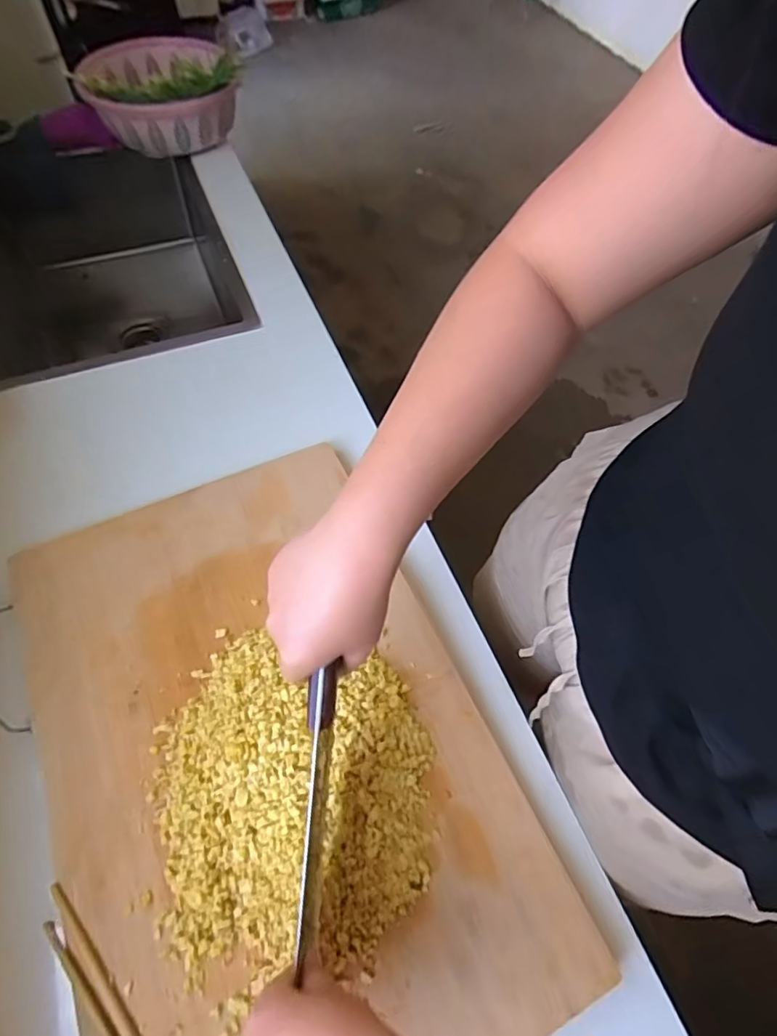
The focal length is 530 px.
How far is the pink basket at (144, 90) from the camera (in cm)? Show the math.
Opposite edges: (73, 85), (238, 85)
True size ~ 28.9 cm
Size in pixels = 238 - 73 = 165 px
Depth = focal length * true size / size in pixels = 530 * 28.9 / 165 = 92.8 cm
